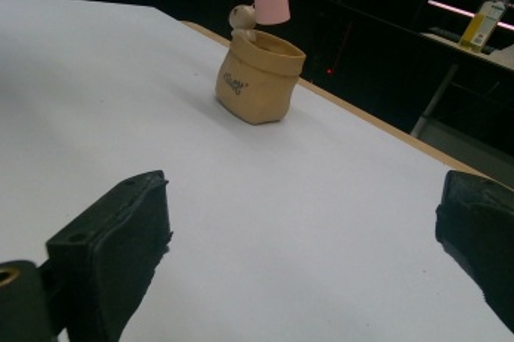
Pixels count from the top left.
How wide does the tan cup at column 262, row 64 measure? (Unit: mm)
Something like 79 millimetres.
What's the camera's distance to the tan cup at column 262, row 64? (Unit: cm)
It's roughly 30.1 centimetres from the lens.
